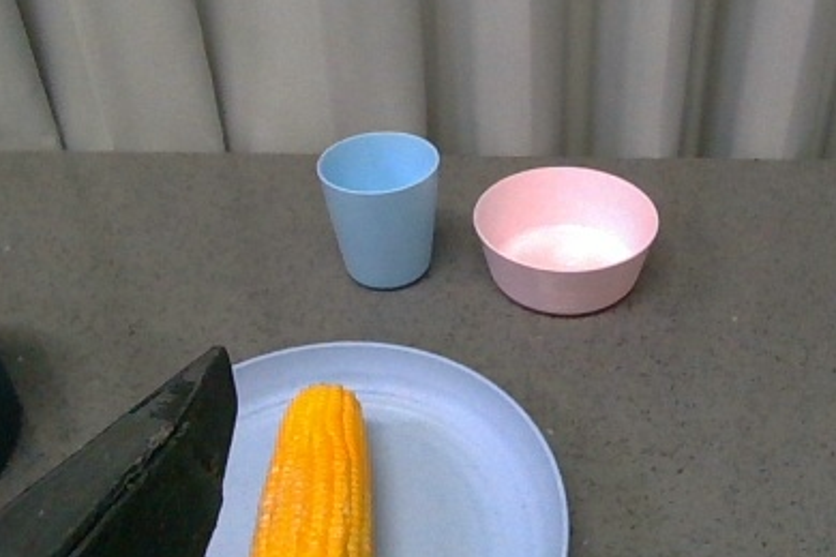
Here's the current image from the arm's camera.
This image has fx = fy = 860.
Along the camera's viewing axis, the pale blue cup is five hundred forty-one millimetres out.
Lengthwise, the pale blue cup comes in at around one hundred five millimetres.
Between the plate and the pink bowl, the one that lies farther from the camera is the pink bowl.
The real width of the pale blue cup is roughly sixty-five millimetres.
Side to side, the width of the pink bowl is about one hundred thirteen millimetres.
